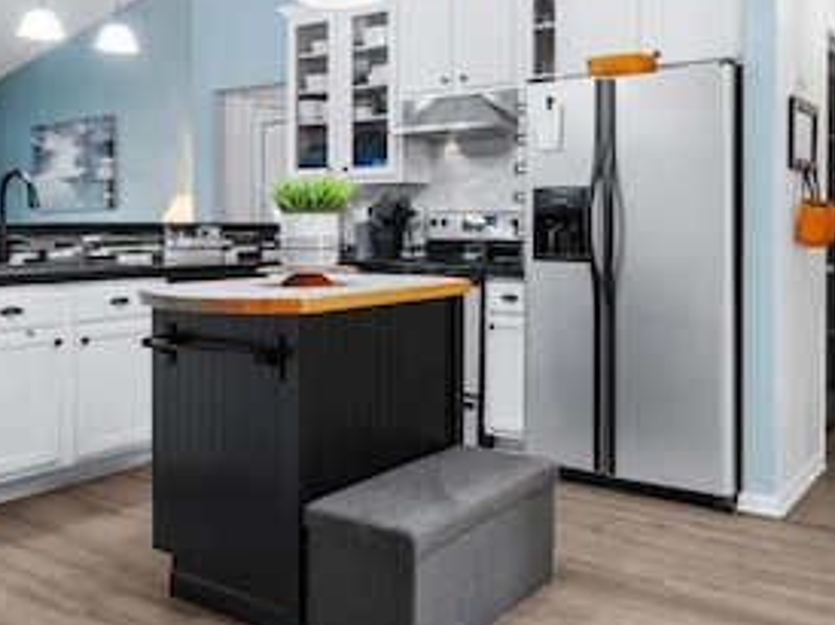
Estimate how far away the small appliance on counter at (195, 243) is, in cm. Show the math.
Opposite edges: (162, 251), (236, 247)
Real size ≈ 40.5 cm
Size in pixels = √((236 − 162)² + (251 − 247)²) = 74 px
Focal length ≈ 910 px
Depth = focal length × real size / size in pixels = 910 × 40.5 / 74 = 498.0 cm
